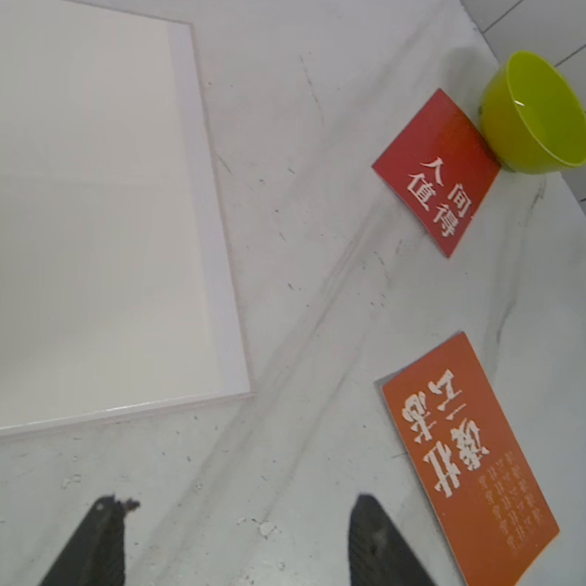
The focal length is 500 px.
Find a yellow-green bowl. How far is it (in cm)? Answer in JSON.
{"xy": [535, 92], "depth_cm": 48.4}
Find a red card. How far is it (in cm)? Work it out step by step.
Position in the image: (435, 166)
Edge pixels: (405, 126), (476, 210)
Size in pixels = sqrt((476 - 405)**2 + (210 - 126)**2) = 110 px
Real size ~ 9.0 cm
Distance from the camera = focal length * real size / size in pixels = 500 * 9.0 / 110 = 40.9 cm
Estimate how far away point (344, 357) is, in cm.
31.7
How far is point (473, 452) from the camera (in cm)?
33.8
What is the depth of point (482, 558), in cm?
31.2
